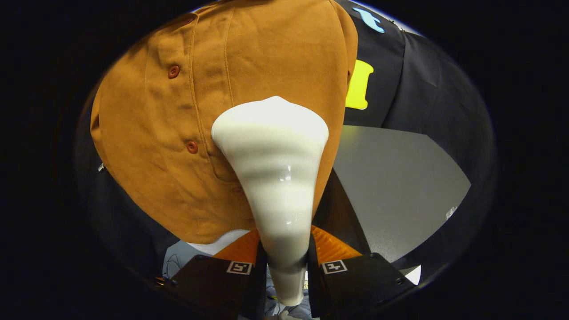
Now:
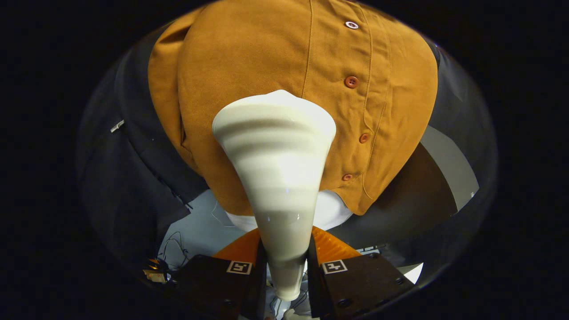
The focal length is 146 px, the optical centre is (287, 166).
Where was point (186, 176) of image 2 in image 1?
hidden
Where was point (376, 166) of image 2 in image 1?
hidden
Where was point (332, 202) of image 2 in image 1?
hidden
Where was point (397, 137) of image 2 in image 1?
hidden
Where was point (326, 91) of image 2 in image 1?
[175, 161]
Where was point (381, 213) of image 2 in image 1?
hidden
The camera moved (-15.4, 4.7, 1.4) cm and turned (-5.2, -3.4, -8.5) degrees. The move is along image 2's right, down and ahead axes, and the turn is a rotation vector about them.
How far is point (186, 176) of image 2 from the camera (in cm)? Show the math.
Match in image 1: hidden, so can't triangulate
Estimated depth ≈ 87.2 cm
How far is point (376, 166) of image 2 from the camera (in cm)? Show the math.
Match in image 1: hidden, so can't triangulate
Estimated depth ≈ 19.2 cm
